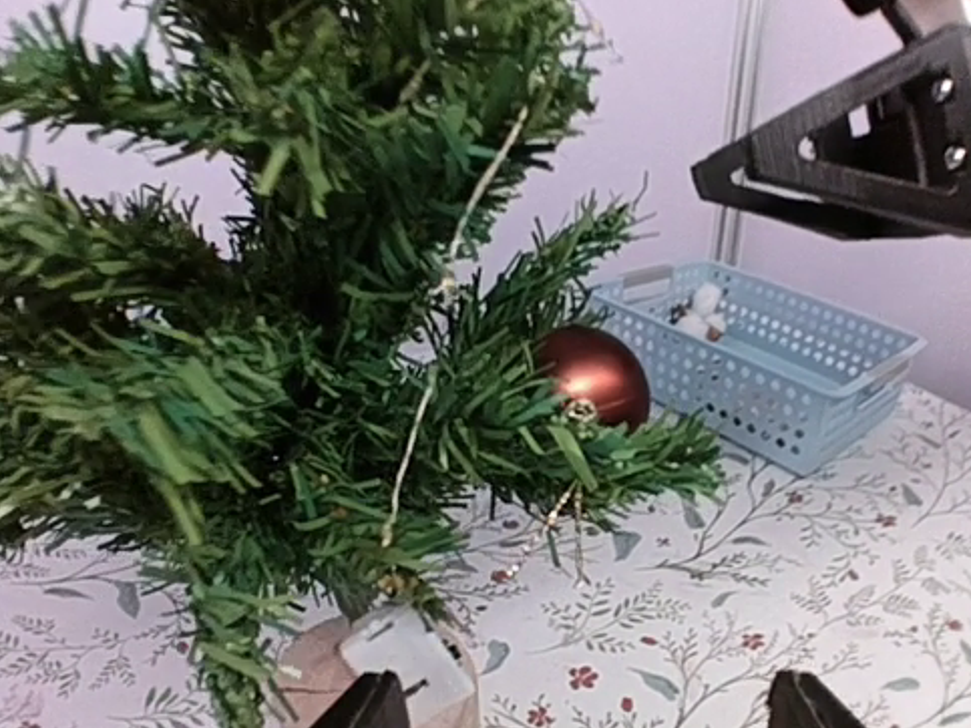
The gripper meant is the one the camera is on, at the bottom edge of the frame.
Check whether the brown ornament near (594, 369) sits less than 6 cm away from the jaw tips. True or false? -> False
